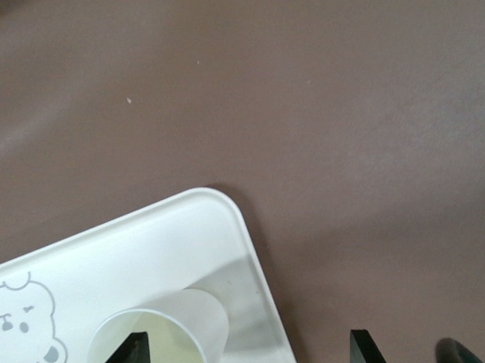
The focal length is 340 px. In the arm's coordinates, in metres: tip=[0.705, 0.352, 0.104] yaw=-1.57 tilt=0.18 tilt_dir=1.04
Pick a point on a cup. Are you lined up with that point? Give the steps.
Cup: at (184, 322)
Going straight down, the gripper lands at: (277, 284)
Gap right in the picture: about -0.044 m
Gap up in the picture: about -0.005 m
Picture right, in the arm's axes = (cos(yaw), sin(yaw)) = (cos(-1.57), sin(-1.57)) = (0.001, -1.000)
Picture up, in the arm's axes = (-sin(yaw), cos(yaw)) = (1.000, 0.001)
Move = gap right * picture right + gap up * picture up = -0.044 * (0.001, -1.000) + (-0.005) * (1.000, 0.001) = (-0.005, 0.044) m
New position = tip + move = (0.705, 0.352) + (-0.005, 0.044) = (0.700, 0.396) m
Distance to move = sqrt((-0.005)^2 + 0.044^2) = 0.044 m
Lined up (within 0.02 m)? 0.044 >= 0.02, so no
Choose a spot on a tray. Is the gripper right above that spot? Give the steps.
Tray: at (51, 294)
Going straight down, the gripper lands at: (277, 284)
Gap right in the picture: about -0.196 m
Gap up in the picture: about -0.013 m
Picture right, in the arm's axes = (cos(yaw), sin(yaw)) = (cos(-1.57), sin(-1.57)) = (0.001, -1.000)
Picture up, in the arm's axes = (-sin(yaw), cos(yaw)) = (1.000, 0.001)
Move = gap right * picture right + gap up * picture up = -0.196 * (0.001, -1.000) + (-0.013) * (1.000, 0.001) = (-0.013, 0.196) m
New position = tip + move = (0.705, 0.352) + (-0.013, 0.196) = (0.692, 0.548) m
Distance to move = sqrt((-0.013)^2 + 0.196^2) = 0.196 m
Lined up (within 0.02 m)? 0.196 >= 0.02, so no
